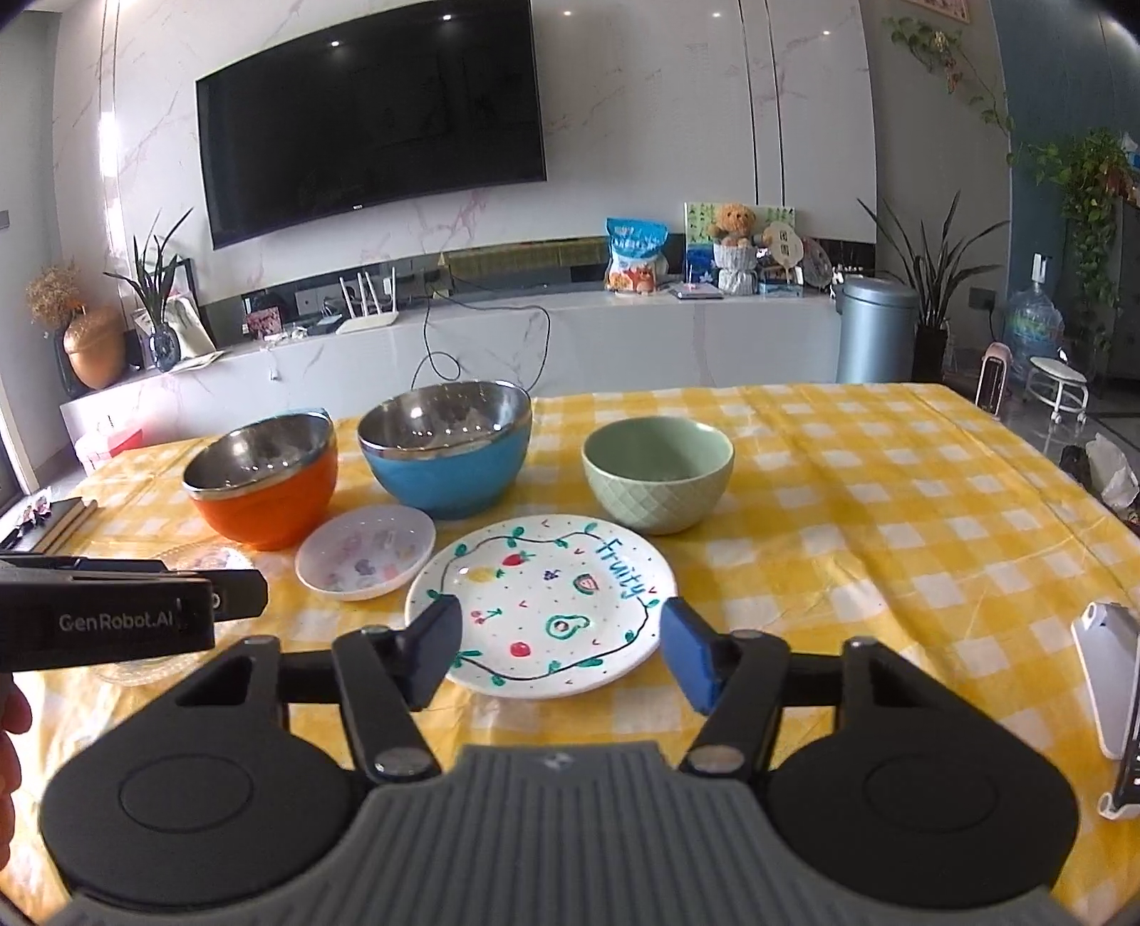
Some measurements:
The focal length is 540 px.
Which direction, right or left, would a camera pan that heads away from the grey bin at x=881, y=310?
Left.
Which side edge of the image is the orange bowl at x=263, y=484 close to, right or left?
Left.
